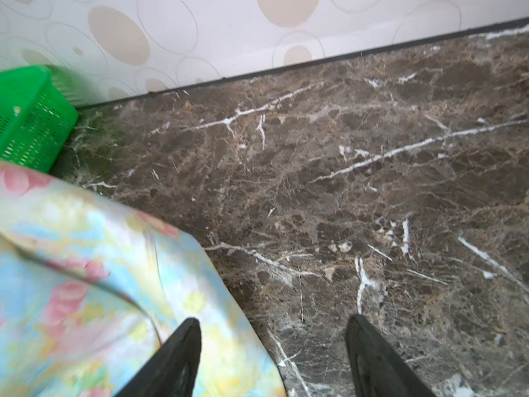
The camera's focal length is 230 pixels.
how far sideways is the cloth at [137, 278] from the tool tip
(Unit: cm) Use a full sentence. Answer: The lateral move that lines the hand up with the cloth is 14.1 cm left.
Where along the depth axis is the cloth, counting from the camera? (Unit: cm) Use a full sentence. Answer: From the viewpoint of this photo, the cloth is 23.4 cm away.
